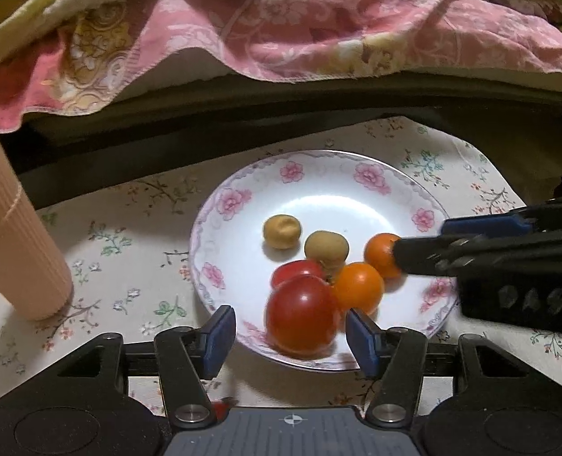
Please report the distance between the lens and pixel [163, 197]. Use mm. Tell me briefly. Relative to the camera, pixel [163, 197] sits at a depth of 279 millimetres.
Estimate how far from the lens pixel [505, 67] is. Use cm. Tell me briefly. From where the picture was taken, pixel [505, 67] is about 28.4 centimetres away.
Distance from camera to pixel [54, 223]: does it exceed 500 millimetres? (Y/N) N
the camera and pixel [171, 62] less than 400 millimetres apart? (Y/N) Y
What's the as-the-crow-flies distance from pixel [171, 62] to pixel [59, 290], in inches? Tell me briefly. The straight-line distance between pixel [171, 62] and pixel [59, 290] is 7.3 inches.
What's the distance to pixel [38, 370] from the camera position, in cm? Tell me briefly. The range from the camera to pixel [38, 370] is 17.1 centimetres.
